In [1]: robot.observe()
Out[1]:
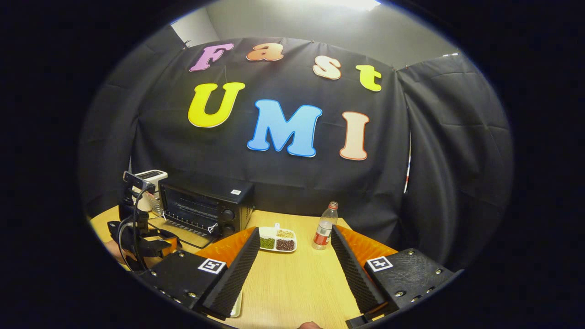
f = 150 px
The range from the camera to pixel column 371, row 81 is 697 millimetres.
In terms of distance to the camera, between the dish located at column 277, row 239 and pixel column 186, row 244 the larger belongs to the dish located at column 277, row 239.
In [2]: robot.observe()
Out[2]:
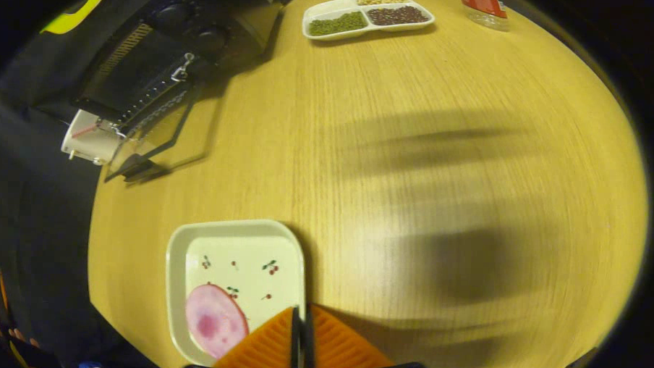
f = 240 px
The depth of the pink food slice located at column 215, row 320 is 136 millimetres.
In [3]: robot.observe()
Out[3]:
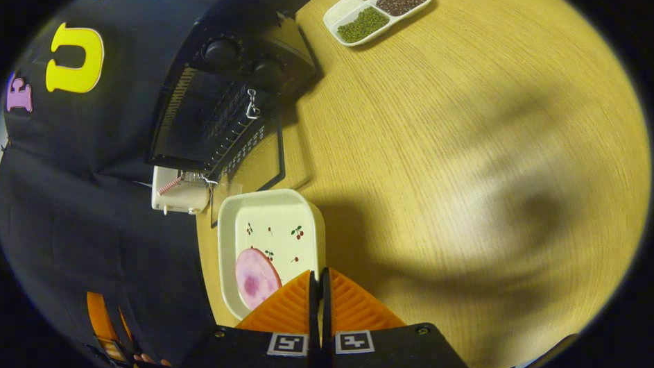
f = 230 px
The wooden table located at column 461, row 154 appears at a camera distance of 145 millimetres.
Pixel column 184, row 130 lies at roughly 354 millimetres from the camera.
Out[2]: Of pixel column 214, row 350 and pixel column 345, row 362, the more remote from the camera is pixel column 214, row 350.
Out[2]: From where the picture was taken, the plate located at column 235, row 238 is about 161 millimetres away.
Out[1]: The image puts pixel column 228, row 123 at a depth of 644 millimetres.
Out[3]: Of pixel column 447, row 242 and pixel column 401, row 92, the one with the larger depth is pixel column 401, row 92.
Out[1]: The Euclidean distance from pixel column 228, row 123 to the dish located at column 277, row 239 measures 627 millimetres.
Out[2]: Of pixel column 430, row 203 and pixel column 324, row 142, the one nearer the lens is pixel column 430, row 203.
